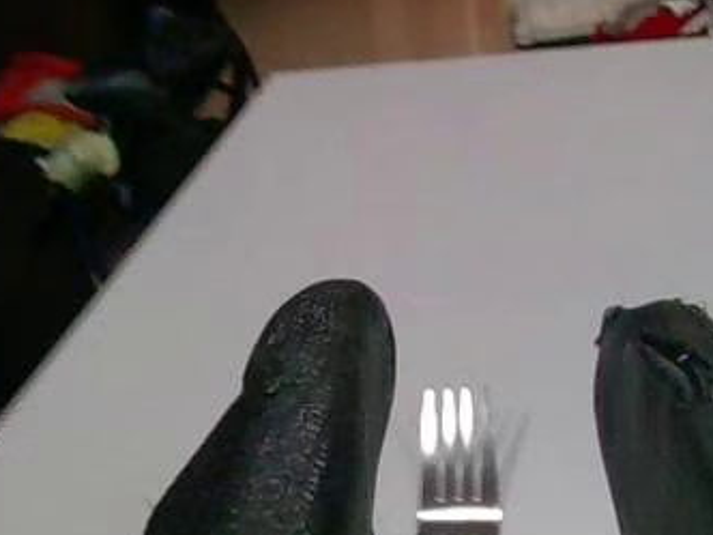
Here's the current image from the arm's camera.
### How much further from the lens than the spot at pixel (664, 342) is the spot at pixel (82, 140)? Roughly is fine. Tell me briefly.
My estimate is 41 inches.

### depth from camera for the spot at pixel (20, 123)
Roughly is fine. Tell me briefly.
Around 54 inches.

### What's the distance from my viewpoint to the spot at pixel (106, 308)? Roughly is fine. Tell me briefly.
About 16 inches.

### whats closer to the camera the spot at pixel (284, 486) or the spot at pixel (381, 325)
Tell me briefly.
The spot at pixel (284, 486) is the nearer one.

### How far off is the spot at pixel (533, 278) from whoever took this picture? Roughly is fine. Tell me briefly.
Approximately 15 inches.

